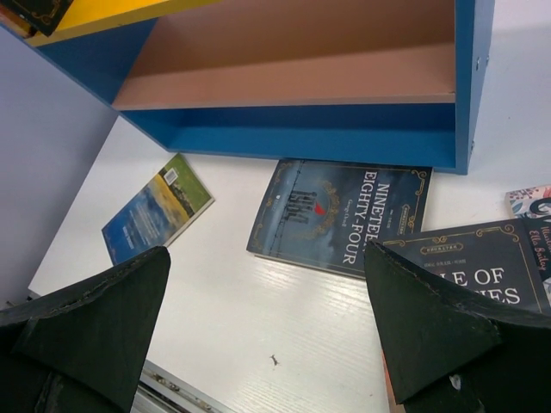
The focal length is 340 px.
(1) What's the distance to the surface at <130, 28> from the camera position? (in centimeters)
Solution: Approximately 51.5 cm
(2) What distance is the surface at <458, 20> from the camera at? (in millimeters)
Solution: Approximately 219 mm
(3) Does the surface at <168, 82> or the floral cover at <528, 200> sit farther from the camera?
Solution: The surface at <168, 82>
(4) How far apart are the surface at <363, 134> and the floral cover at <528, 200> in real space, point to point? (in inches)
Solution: Approximately 7.9 in
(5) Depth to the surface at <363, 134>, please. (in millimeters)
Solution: Approximately 455 mm
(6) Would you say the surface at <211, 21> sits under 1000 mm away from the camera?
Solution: Yep
